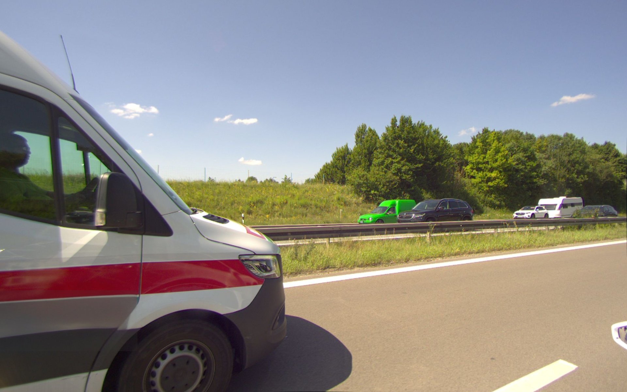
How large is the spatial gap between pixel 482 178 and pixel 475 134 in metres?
7.98

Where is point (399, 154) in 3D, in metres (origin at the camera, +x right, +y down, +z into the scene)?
(11.67, -5.83, 44.78)

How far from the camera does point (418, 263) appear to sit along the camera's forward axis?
7397 mm

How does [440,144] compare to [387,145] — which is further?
[387,145]

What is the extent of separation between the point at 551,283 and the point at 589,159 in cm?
8043

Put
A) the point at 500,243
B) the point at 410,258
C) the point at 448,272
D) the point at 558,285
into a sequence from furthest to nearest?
the point at 500,243 > the point at 410,258 > the point at 448,272 > the point at 558,285

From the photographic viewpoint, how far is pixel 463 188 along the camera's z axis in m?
48.5

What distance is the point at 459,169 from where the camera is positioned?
50859mm

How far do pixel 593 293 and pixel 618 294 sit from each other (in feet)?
1.47

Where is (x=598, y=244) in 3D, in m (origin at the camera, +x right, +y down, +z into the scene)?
(9.81, 1.54, 11.17)

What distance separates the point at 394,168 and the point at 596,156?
2155 inches

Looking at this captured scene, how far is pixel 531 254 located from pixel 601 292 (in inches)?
149

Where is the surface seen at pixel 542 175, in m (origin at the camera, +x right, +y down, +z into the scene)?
(38.88, -3.83, 55.09)

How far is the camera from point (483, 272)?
653 cm

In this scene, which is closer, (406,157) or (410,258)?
(410,258)

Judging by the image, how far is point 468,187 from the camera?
49.3 meters

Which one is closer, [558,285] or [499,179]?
[558,285]

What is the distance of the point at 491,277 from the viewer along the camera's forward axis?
6145mm

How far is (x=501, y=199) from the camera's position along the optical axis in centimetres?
5168

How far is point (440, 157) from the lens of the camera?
44.9m

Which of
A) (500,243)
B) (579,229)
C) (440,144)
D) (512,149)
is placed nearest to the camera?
(500,243)

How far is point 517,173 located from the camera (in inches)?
2060

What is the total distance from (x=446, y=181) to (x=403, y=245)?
3871 centimetres
